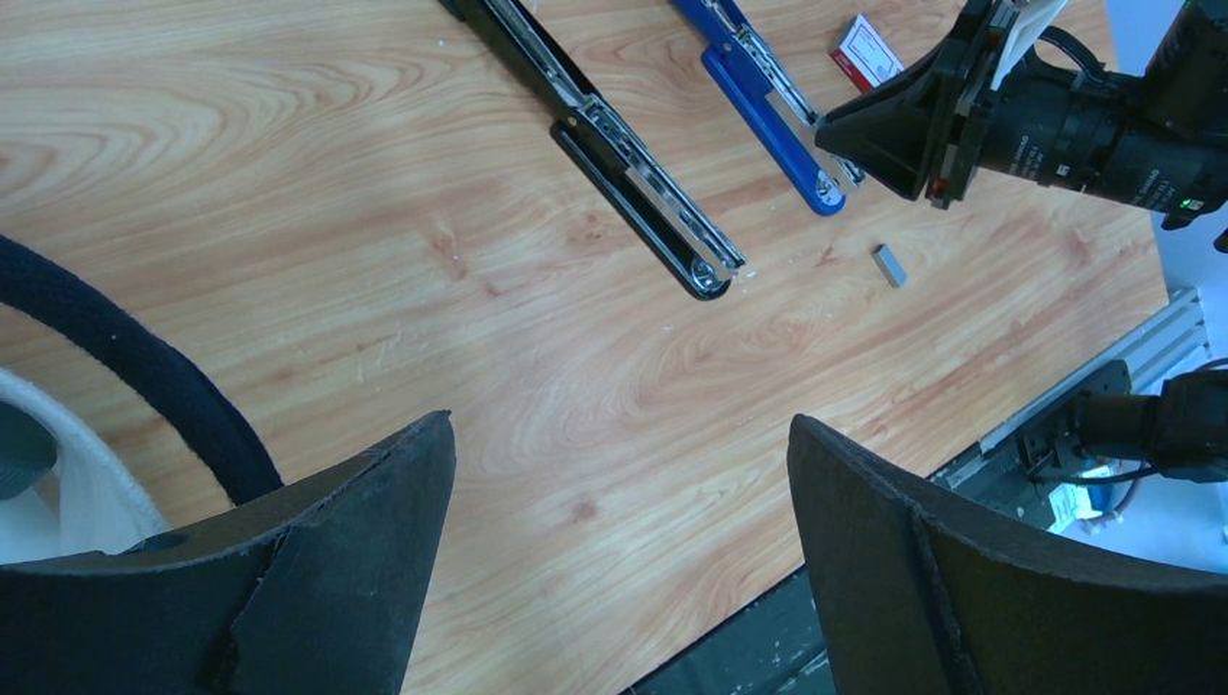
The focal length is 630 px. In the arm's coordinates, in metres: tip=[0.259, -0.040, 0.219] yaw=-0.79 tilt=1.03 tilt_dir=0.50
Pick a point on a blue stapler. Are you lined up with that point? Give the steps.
Blue stapler: pixel (743, 65)
Spot straight below the gripper: (453, 412)
Error right in the picture ~ 0.179 m
Error up in the picture ~ 0.233 m
Picture right, in the arm's axes = (cos(yaw), sin(yaw)) = (cos(-0.79), sin(-0.79)) = (0.704, -0.710)
Picture up, in the arm's axes = (-sin(yaw), cos(yaw)) = (0.710, 0.704)
Move = error right * picture right + error up * picture up = 0.179 * (0.704, -0.710) + 0.233 * (0.710, 0.704) = (0.291, 0.037) m
Goal = tip + move = (0.259, -0.040) + (0.291, 0.037) = (0.550, -0.003) m
Length of the move = sqrt(0.291**2 + 0.037**2) = 0.293 m
Lined up (within 0.02 m)? 0.293 >= 0.02, so no
